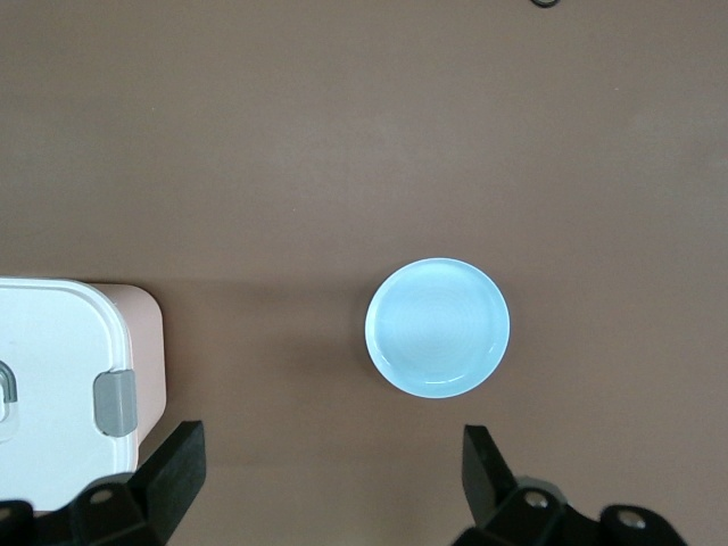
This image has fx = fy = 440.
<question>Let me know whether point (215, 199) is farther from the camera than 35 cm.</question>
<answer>Yes</answer>
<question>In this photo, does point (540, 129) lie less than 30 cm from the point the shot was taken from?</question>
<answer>No</answer>
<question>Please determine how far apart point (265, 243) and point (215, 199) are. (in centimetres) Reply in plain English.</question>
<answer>The distance from point (265, 243) to point (215, 199) is 8 cm.</answer>
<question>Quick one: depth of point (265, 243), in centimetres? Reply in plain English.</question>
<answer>Point (265, 243) lies at roughly 56 cm from the camera.</answer>
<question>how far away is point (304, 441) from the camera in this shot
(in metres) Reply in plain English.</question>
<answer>Point (304, 441) lies at roughly 0.60 m from the camera.</answer>
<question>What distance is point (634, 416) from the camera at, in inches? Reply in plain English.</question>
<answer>Relative to the camera, point (634, 416) sits at a depth of 24 in.</answer>
